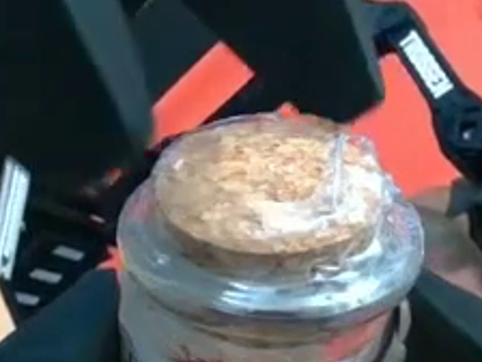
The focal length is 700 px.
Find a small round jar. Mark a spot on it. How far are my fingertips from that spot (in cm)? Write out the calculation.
Where the fingertips would meet: pixel (248, 305), depth: about 11.0 cm
Small round jar: pixel (267, 231), depth: about 8.0 cm
Ahead = object depth - fingertip depth = 8.0 - 11.0 = -3.0 cm
Right of the fingertips: about -0.1 cm
Down from the fingertips: about -1.4 cm
Straight-line distance = sqrt(ahead^2 + right^2 + down^2) = sqrt((-3.0)^2 + (-0.1)^2 + (-1.4)^2) = 3.3 cm
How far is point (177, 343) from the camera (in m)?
0.08
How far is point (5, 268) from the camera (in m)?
0.68
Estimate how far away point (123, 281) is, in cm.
8.8
